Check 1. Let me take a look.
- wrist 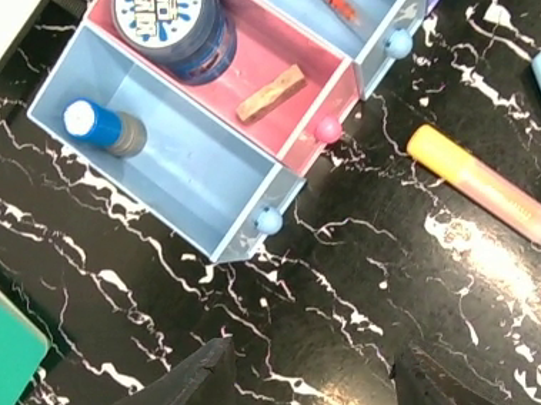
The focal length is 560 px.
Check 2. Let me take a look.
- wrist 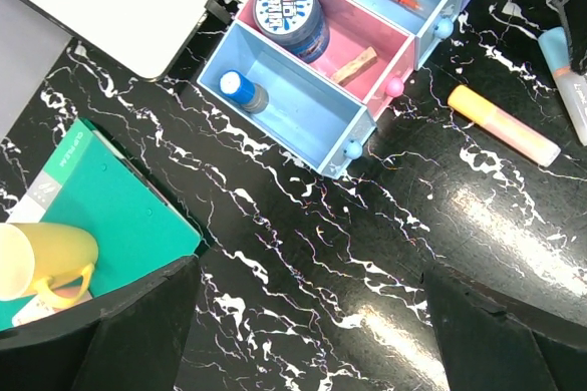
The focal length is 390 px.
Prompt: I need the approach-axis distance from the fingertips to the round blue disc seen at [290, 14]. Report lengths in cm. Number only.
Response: 31.1

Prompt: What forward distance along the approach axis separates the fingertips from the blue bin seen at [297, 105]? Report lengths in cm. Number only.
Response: 30.3

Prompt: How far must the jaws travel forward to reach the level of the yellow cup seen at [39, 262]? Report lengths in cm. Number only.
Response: 14.0

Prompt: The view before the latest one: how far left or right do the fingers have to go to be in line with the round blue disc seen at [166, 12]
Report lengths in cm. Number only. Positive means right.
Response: -9.9

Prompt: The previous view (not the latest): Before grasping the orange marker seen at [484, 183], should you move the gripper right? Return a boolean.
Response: true

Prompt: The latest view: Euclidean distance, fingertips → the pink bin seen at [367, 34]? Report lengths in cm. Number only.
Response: 33.3

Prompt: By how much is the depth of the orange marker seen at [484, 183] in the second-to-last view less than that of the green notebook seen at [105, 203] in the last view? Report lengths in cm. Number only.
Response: 10.4

